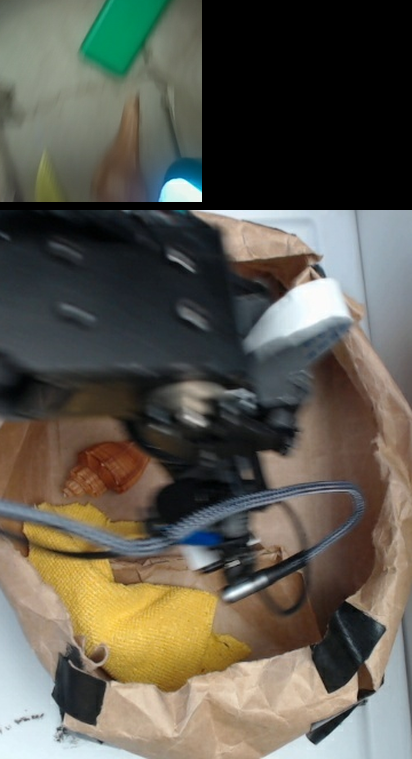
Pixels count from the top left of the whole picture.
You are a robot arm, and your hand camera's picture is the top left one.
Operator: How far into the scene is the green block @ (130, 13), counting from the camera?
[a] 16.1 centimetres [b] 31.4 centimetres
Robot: a
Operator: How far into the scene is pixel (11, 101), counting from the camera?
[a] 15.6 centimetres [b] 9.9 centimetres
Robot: a
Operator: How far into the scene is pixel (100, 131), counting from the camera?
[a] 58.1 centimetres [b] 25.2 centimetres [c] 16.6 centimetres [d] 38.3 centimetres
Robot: c
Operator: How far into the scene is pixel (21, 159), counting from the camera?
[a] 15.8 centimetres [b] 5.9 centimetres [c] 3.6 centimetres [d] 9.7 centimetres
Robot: a
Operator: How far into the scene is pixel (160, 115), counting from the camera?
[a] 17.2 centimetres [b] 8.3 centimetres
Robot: a
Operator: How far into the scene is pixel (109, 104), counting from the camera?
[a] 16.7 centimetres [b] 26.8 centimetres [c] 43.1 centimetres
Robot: a
